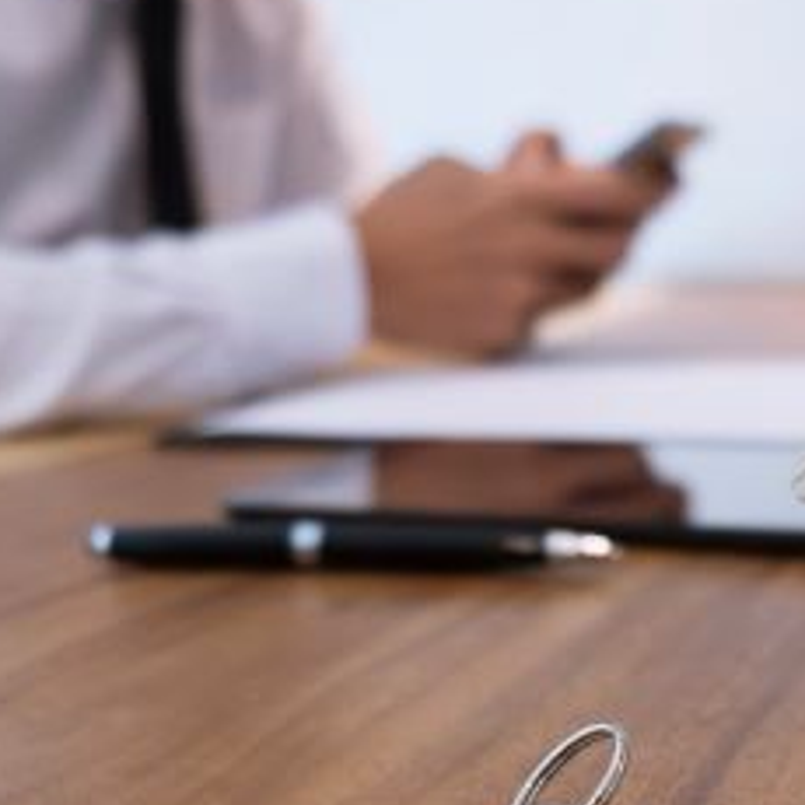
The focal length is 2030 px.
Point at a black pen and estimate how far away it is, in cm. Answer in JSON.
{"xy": [348, 544], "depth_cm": 48.9}
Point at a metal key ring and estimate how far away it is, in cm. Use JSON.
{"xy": [554, 771], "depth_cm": 35.4}
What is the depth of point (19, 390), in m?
0.725
